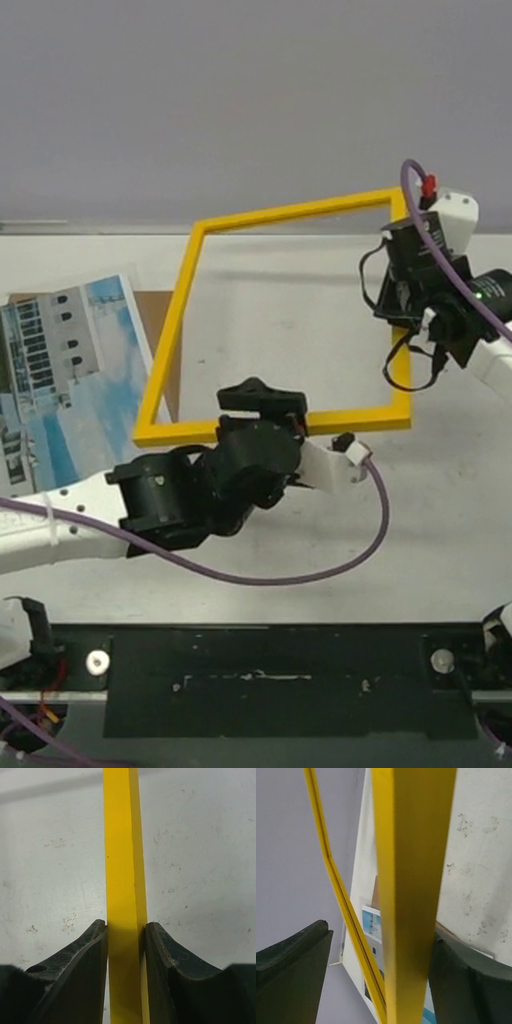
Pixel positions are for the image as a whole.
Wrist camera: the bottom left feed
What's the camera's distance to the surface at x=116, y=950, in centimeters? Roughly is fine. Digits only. 13
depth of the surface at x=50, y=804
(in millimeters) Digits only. 421
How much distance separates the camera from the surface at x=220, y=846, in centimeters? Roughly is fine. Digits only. 38
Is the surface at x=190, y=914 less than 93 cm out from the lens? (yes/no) yes
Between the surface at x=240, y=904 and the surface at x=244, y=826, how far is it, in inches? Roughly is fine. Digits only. 5
